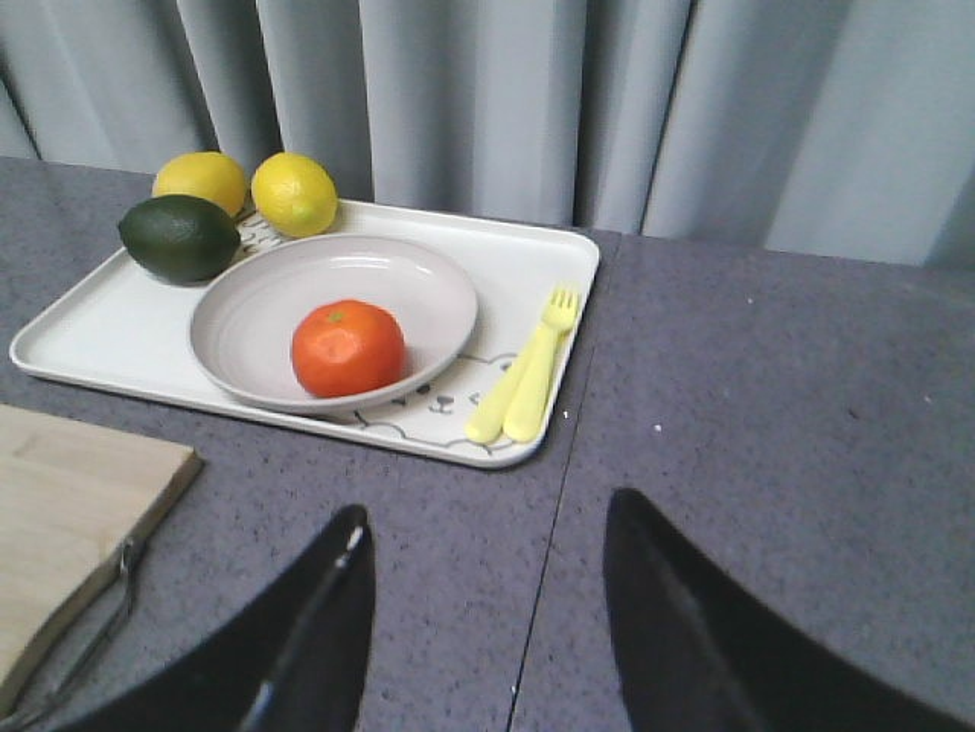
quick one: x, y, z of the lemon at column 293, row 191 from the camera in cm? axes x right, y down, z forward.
(-15.2, -12.6, 60.3)
